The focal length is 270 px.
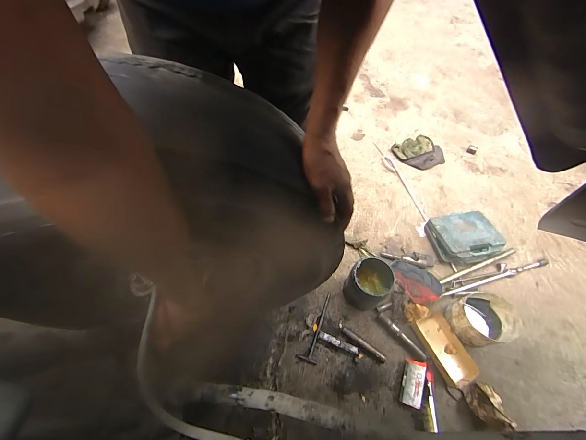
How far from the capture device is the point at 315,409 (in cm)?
44.2

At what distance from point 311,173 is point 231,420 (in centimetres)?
78.5

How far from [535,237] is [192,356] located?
1.360 m

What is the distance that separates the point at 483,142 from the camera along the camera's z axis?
52.04 inches

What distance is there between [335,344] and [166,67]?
2.769 feet

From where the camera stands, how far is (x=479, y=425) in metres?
0.739

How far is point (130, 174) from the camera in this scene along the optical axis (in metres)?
0.208

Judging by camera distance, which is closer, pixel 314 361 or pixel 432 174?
pixel 314 361

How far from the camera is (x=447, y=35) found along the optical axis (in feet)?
5.846

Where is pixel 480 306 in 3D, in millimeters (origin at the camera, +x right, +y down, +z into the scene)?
(603, 280, 852)

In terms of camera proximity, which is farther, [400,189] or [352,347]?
[400,189]

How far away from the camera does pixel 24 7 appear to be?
0.119 meters

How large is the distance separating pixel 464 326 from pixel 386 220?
46.3 centimetres

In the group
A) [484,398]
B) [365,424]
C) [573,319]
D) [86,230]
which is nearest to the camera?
[86,230]

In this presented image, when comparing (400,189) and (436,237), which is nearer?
(436,237)

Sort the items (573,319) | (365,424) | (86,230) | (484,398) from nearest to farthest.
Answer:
(86,230) < (365,424) < (484,398) < (573,319)

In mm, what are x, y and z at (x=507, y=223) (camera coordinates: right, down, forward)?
(911, 14, 1130)

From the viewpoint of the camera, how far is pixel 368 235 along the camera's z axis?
1.066 m

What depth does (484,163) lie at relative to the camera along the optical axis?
1268 mm

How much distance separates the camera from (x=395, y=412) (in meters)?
0.786

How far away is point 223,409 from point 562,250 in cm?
136.7

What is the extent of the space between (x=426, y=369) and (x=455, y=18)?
7.296 feet

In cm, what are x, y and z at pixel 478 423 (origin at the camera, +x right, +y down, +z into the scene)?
(52.4, 57.7, 74.3)
